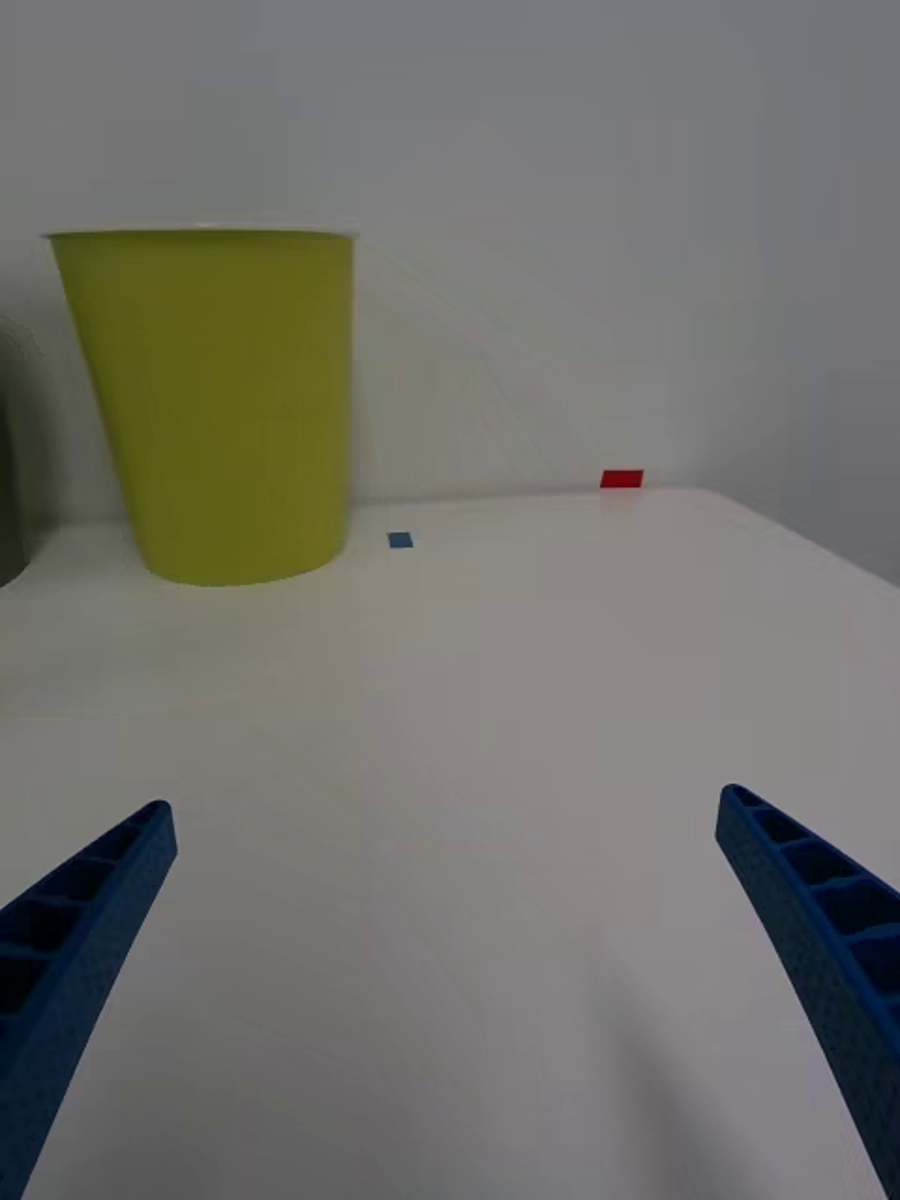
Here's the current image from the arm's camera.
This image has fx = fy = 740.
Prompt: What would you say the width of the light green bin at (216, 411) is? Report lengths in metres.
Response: roughly 0.168 m

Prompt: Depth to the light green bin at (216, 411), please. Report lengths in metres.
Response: About 0.464 m.

